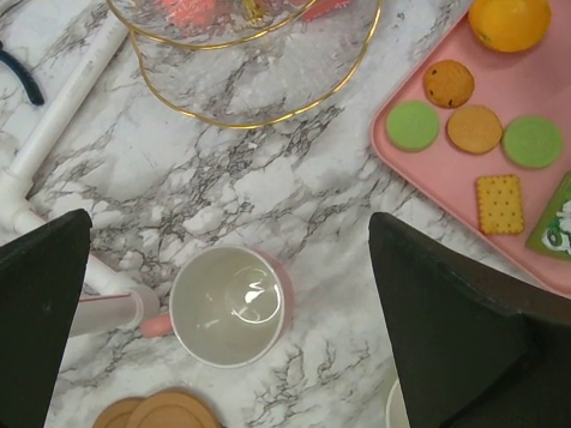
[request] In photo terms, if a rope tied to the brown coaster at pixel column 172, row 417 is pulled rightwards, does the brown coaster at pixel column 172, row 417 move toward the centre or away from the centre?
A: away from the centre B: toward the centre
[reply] B
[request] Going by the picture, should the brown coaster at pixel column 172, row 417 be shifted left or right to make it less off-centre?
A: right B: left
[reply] A
